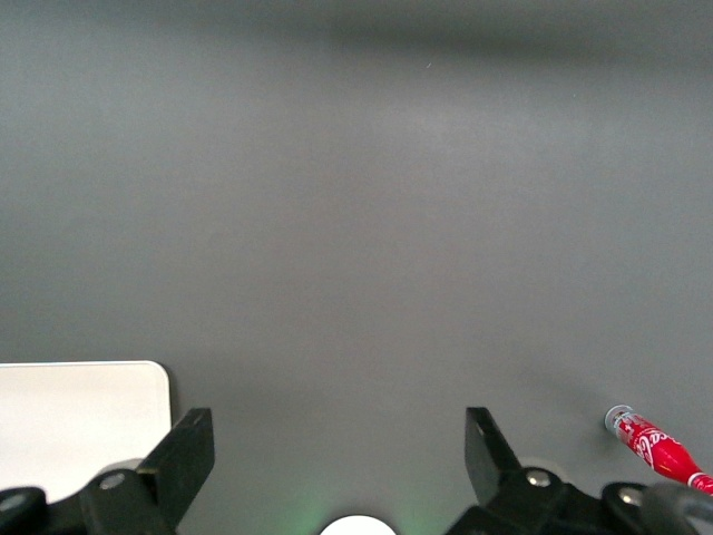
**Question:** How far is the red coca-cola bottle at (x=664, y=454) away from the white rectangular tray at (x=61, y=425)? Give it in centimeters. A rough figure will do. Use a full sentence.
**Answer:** The red coca-cola bottle at (x=664, y=454) and the white rectangular tray at (x=61, y=425) sit about 88 centimetres from each other.

